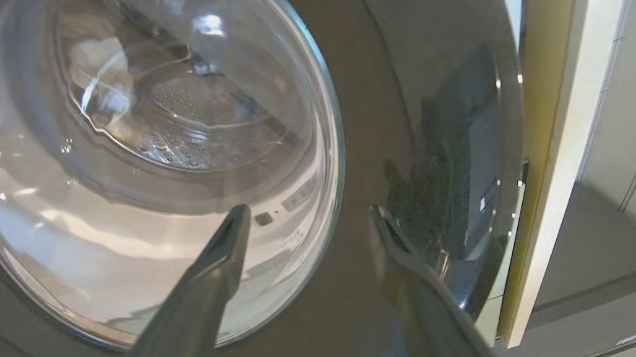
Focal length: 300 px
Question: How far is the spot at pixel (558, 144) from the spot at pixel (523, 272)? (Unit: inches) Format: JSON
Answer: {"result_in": 11.5}

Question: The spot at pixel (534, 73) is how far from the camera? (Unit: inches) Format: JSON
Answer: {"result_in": 13.5}

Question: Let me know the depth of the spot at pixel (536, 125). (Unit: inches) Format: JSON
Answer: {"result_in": 15.2}

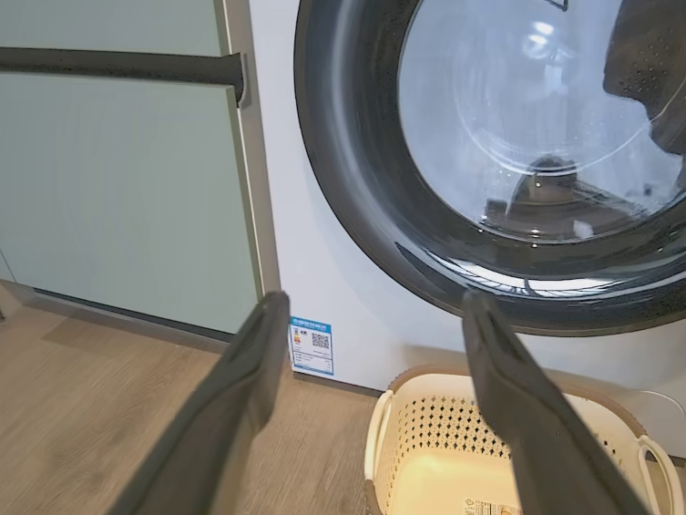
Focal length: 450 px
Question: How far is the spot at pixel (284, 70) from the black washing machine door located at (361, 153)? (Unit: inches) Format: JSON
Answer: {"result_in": 4.5}

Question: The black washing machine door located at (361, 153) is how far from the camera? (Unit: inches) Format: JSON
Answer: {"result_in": 17.9}

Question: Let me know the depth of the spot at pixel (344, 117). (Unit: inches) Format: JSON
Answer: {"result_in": 17.0}

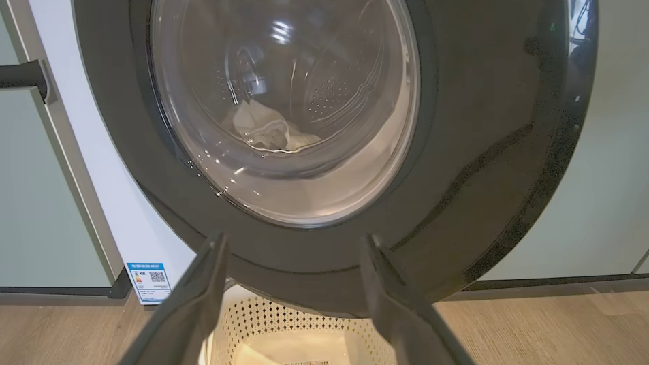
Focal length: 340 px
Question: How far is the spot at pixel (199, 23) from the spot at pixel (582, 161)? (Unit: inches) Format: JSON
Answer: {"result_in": 23.4}

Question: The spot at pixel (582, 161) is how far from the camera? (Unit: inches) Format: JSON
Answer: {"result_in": 21.2}

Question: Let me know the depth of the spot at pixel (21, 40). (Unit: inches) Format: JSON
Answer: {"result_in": 14.4}

